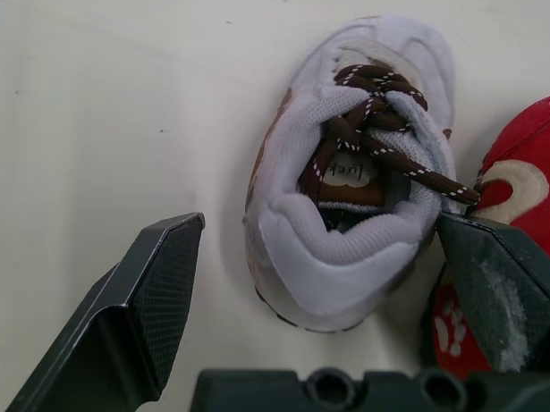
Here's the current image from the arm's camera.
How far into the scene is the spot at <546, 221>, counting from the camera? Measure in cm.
9.7 centimetres or so.
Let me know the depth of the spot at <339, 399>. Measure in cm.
Somewhere near 5.7 centimetres.
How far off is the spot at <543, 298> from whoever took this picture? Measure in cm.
It's about 6.1 centimetres away.
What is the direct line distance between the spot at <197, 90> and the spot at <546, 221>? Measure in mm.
Roughly 131 millimetres in a straight line.
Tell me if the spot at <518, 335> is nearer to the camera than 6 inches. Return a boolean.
true
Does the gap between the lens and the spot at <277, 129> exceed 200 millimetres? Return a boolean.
false
